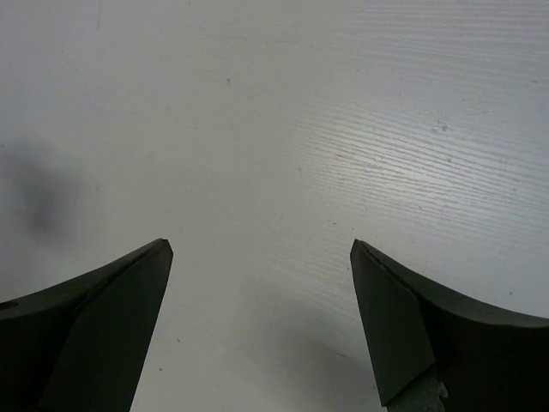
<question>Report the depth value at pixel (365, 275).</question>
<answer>129 millimetres</answer>
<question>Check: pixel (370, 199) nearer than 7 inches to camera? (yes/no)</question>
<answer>No</answer>
